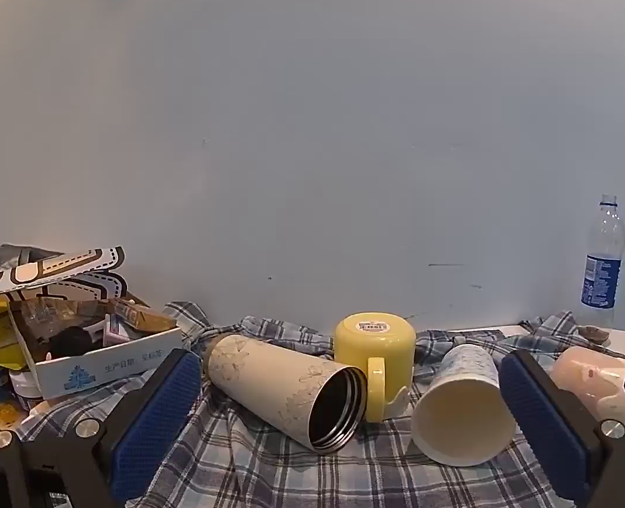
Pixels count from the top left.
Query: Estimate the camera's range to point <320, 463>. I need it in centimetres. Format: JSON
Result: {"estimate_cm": 26.7}
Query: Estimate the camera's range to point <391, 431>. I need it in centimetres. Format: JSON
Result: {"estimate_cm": 31.2}
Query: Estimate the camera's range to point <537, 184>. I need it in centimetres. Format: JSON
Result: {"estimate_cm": 51.4}
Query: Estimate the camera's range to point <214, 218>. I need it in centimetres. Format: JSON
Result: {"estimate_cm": 51.8}
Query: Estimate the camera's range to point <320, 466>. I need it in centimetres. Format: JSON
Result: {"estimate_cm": 26.4}
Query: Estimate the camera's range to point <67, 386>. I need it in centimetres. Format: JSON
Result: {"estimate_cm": 27.3}
